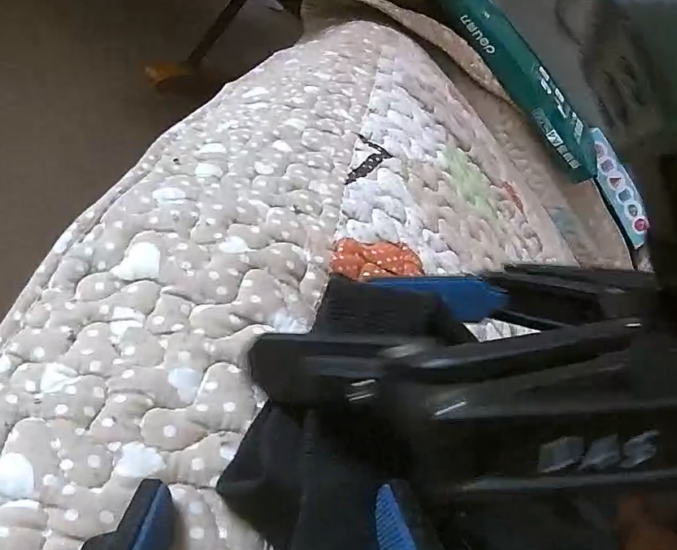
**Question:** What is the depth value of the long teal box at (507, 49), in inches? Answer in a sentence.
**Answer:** The long teal box at (507, 49) appears at a camera distance of 22.7 inches.

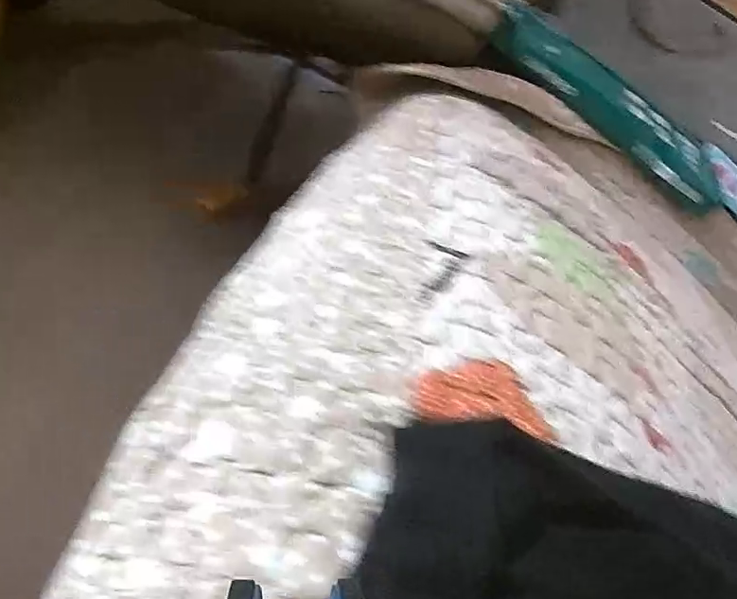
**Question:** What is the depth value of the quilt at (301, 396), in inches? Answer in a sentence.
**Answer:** The quilt at (301, 396) appears at a camera distance of 8.1 inches.

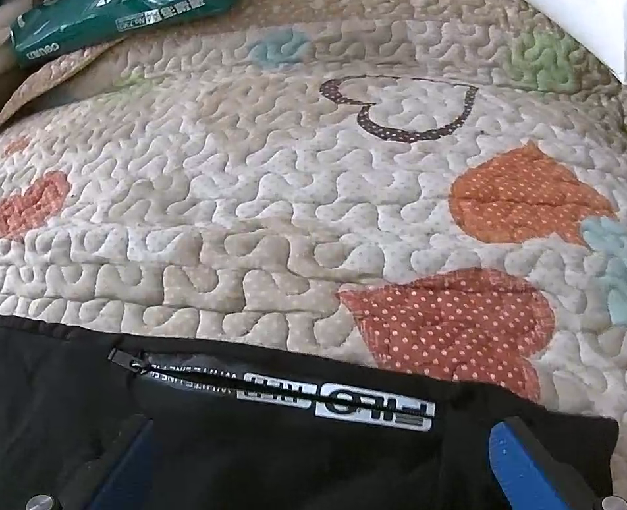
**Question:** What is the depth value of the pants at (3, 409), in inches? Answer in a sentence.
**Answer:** The pants at (3, 409) appears at a camera distance of 6.3 inches.

